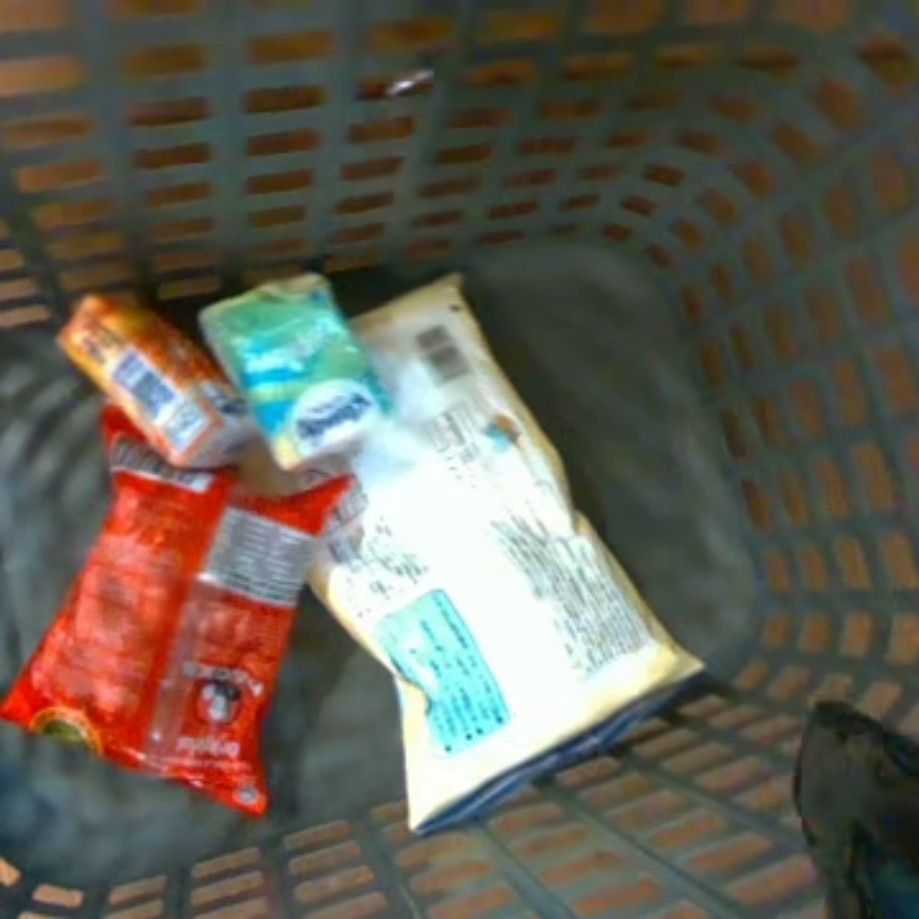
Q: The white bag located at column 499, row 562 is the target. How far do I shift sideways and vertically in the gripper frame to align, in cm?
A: 4.2 cm right; 11.4 cm down
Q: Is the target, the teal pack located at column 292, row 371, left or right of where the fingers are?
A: left
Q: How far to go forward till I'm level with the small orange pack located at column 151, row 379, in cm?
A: 22.3 cm
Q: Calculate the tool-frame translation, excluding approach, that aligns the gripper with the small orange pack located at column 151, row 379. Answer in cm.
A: 9.1 cm left; 3.7 cm down
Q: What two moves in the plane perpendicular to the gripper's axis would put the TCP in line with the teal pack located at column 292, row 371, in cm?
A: 4.0 cm left; 3.9 cm down
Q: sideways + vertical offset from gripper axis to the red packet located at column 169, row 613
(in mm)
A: 84 mm left; 115 mm down
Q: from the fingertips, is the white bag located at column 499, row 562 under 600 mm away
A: yes
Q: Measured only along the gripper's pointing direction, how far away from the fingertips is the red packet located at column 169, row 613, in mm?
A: 182 mm
